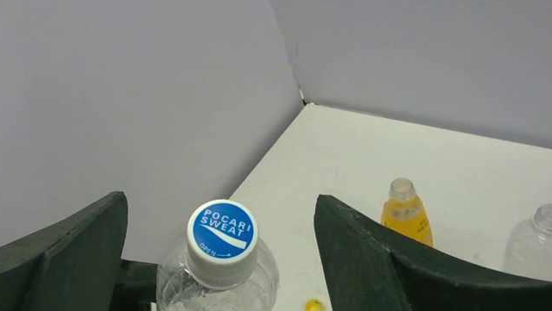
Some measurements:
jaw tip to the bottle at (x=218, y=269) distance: 2.8 cm
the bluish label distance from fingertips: 1.4 cm
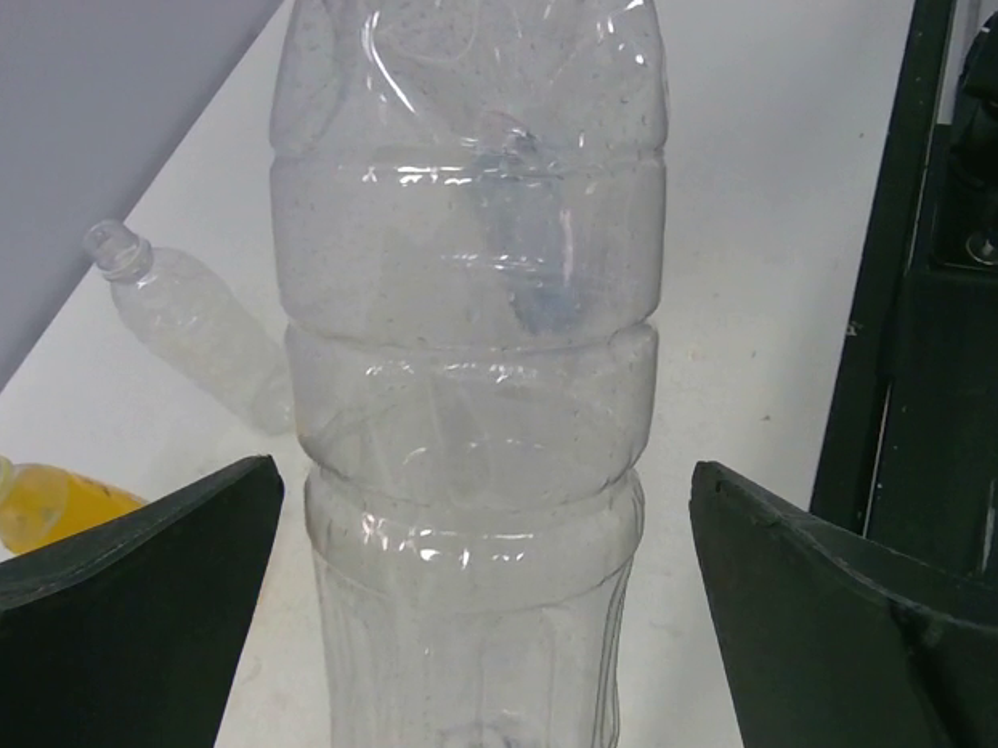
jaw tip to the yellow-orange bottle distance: 30.5 cm
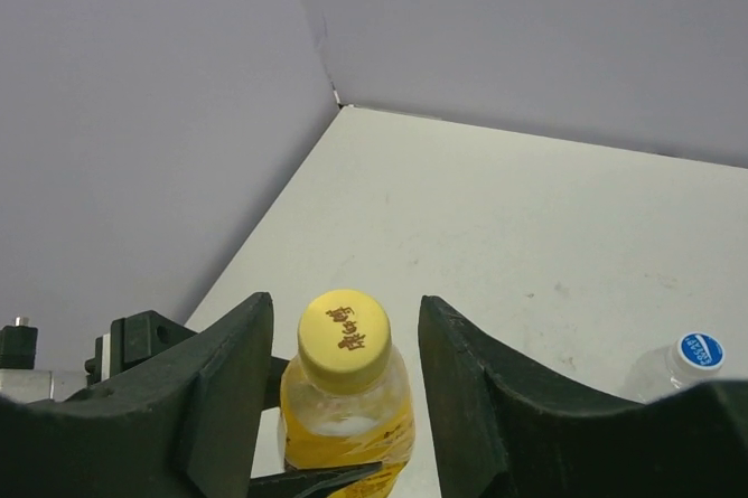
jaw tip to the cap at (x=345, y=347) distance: 1.5 cm
